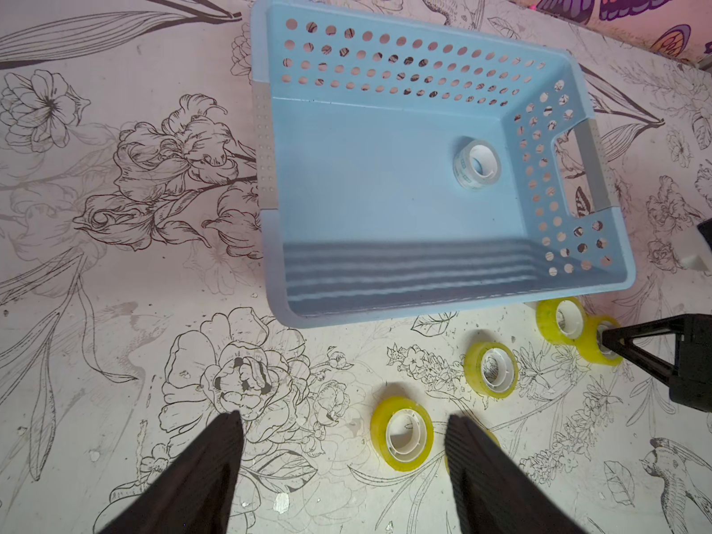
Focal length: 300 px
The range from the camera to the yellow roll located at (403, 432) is 25.6 centimetres.
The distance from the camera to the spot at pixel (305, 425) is 23.2 centimetres.
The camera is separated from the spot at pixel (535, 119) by 31.3 centimetres.
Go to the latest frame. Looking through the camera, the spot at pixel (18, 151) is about 20.6 centimetres away.
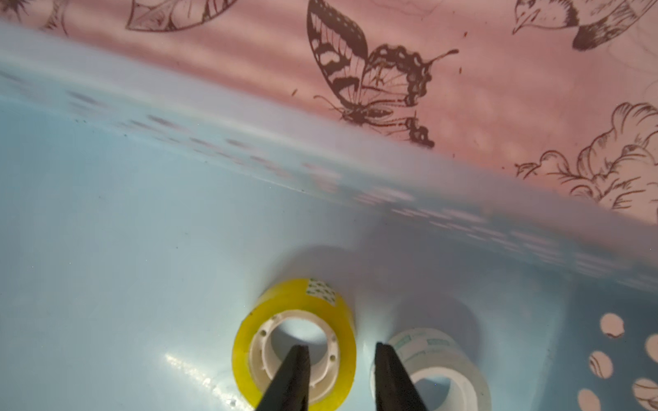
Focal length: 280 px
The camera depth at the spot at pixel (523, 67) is 12.0 centimetres.
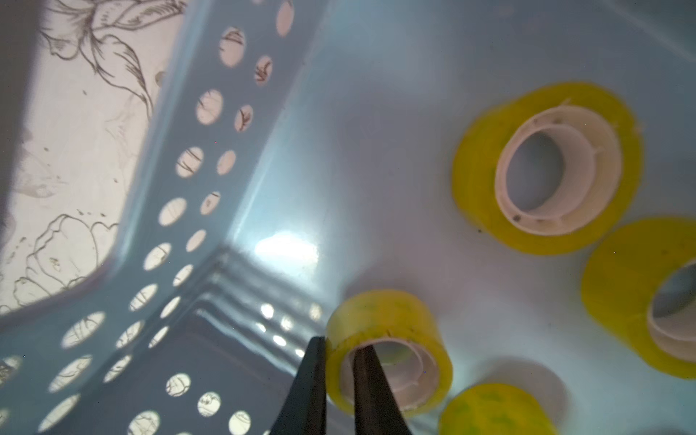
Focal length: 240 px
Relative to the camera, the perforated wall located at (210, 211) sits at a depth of 9.3 centimetres.
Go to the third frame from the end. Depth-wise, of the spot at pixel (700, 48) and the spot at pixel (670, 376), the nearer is the spot at pixel (670, 376).
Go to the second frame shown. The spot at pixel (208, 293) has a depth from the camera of 12.4 centimetres.
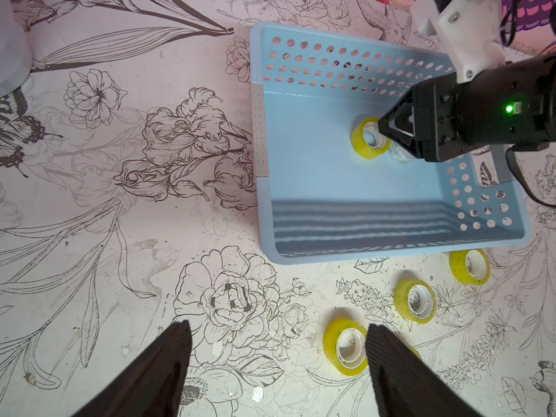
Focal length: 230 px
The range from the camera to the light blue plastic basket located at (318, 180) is 28.7 centimetres.
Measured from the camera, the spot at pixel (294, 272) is 26.1 centimetres away.
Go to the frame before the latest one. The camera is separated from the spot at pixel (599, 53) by 8.5 centimetres.
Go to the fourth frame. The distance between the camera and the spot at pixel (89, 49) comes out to 25.4 centimetres.
